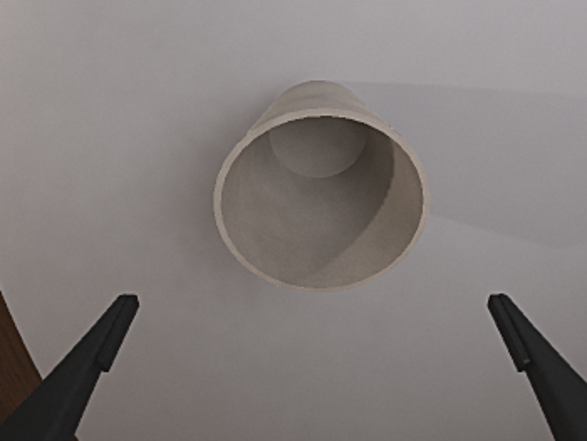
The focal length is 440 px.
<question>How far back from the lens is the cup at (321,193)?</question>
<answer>About 256 millimeters from the camera.</answer>
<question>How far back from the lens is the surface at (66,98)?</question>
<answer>About 247 millimeters from the camera.</answer>
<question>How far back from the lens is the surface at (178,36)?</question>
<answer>About 225 millimeters from the camera.</answer>
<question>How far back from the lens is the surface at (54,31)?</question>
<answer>About 222 millimeters from the camera.</answer>
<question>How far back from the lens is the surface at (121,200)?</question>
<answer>About 287 millimeters from the camera.</answer>
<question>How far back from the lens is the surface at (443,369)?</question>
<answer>About 383 millimeters from the camera.</answer>
